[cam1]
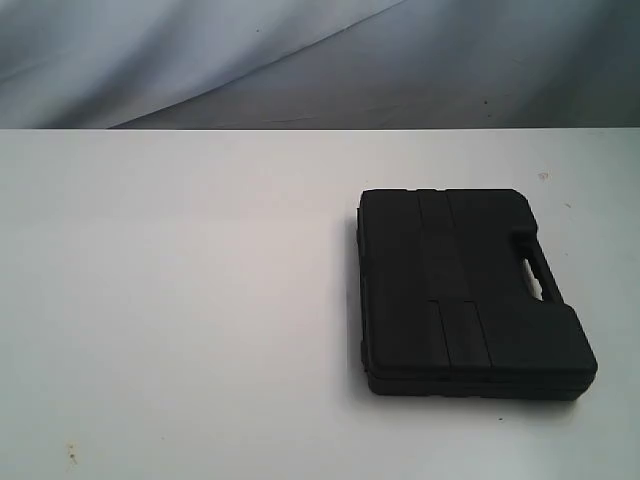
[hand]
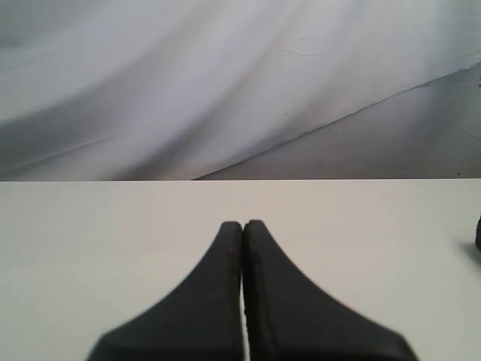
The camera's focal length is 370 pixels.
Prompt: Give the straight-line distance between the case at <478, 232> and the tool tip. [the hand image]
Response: 43.5cm

